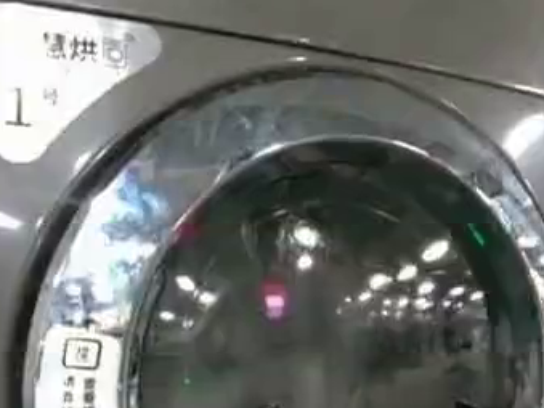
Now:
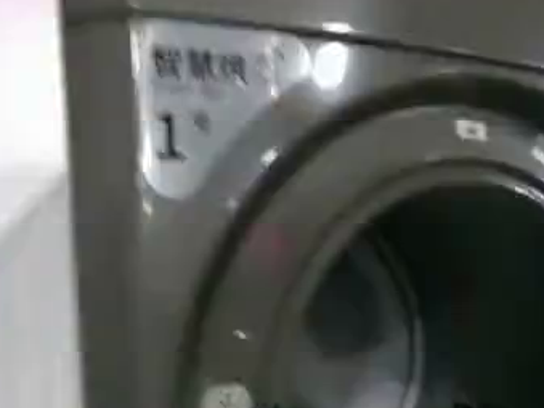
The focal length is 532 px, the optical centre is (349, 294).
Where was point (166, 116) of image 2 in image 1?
[15, 88]
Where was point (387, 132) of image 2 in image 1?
[236, 112]
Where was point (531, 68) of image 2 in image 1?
[396, 61]
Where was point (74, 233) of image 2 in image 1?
out of view
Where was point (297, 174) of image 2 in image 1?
[142, 145]
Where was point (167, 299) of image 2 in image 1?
[8, 252]
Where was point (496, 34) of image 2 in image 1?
[359, 29]
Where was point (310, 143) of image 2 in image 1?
[156, 119]
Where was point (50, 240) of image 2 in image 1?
out of view
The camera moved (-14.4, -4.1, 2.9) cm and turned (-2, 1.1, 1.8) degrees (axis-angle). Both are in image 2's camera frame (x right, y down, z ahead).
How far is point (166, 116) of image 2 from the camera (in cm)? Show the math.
Match in image 1: (15, 88)
Lens distortion: small
Corrected for the turn = (15, 88) rotated by (2, -1.1, -1.8) degrees = (-11, 75)
Shift in x = -11 - 166 = -177 px
Pixels from centre = -11 - 349 = -360 px
Depth = (focal length · move right - pixels from centre · move ahead) / shift = (532 · (-14.4) - (-360) · 2.9) / (-177) = (-7660.8 - (-1044)) / (-177) = -6616.8 / (-177) = 37.4 cm
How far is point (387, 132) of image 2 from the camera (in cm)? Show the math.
Match in image 1: (236, 112)
Lens distortion: small
Corrected for the turn = (236, 112) rotated by (2, -1.1, -1.8) degrees = (218, 94)
Shift in x = 218 - 387 = -169 px
Pixels from centre = 218 - 349 = -131 px
Depth = (focal length · move right - pixels from centre · move ahead) / shift = (532 · (-14.4) - (-131) · 2.9) / (-169) = (-7660.8 - (-379.9)) / (-169) = -7280.9 / (-169) = 43.1 cm
